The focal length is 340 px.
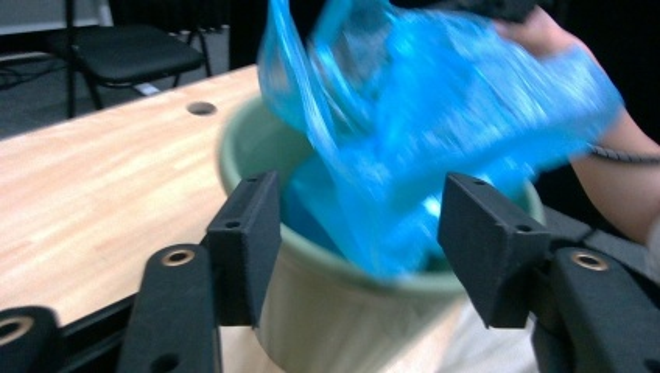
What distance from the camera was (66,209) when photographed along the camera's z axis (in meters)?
0.388

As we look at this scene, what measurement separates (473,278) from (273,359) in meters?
0.268

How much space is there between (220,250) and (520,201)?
23.2 cm

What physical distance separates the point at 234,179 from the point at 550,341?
0.514 ft

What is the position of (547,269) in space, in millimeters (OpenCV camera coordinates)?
(47, 18, 72)

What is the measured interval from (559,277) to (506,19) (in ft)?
1.030

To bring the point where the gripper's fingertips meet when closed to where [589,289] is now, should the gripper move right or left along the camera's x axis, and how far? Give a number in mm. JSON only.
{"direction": "right", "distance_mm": 36}

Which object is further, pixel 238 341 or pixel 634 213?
pixel 634 213

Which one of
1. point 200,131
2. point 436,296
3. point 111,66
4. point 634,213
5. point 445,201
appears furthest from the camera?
point 111,66

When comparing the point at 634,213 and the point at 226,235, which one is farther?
the point at 634,213

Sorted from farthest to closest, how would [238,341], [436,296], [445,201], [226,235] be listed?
[238,341]
[436,296]
[445,201]
[226,235]

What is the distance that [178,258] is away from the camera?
2.73 inches

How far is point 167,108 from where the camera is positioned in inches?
23.13

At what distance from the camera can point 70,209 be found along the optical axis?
38.9 centimetres

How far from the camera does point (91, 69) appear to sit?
98.3 cm

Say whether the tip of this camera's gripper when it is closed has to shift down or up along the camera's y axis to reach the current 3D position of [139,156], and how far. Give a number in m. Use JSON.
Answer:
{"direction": "up", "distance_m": 0.051}

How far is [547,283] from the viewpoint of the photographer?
68mm

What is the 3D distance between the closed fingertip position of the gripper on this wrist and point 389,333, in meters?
0.118

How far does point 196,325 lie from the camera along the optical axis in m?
0.052

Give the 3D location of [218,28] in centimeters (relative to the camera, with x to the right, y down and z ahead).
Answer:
(-80.6, -114.5, 243.0)

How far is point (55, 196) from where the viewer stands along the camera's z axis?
1.304ft

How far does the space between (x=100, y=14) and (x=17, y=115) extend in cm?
64.4

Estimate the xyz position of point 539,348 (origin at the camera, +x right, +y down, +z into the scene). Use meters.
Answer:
(0.043, 0.034, 0.069)

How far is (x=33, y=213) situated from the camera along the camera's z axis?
375 millimetres

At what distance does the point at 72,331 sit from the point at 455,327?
0.359 metres

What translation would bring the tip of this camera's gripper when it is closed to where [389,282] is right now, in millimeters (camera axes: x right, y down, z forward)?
(18, 37, 44)

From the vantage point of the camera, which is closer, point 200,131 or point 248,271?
point 248,271
